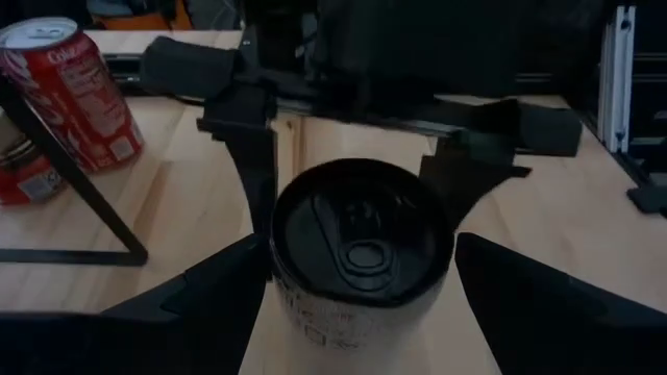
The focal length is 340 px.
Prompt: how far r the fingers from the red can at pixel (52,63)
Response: Approx. 11.2 inches.

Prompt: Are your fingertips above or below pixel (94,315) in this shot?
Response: Above.

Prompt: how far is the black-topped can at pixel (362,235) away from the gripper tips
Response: Approx. 0.5 inches.

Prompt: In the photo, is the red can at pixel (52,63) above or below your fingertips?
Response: Above.

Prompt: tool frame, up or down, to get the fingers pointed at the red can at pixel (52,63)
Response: Up.

